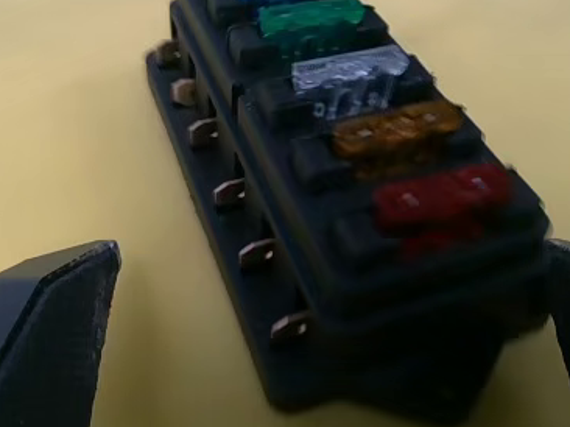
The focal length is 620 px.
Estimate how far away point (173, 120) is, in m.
0.14
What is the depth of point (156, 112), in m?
0.15
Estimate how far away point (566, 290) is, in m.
0.09
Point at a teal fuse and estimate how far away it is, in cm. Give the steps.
Pixel: (320, 27)
Edge pixels: (263, 35), (360, 23)
Size in pixels = √((360 - 263)² + (35 - 23)²) = 98 px
Actual size ≈ 1.9 cm
Distance from the camera = focal length · actual size / size in pixels = 620 · 1.9 / 98 = 12.0 cm
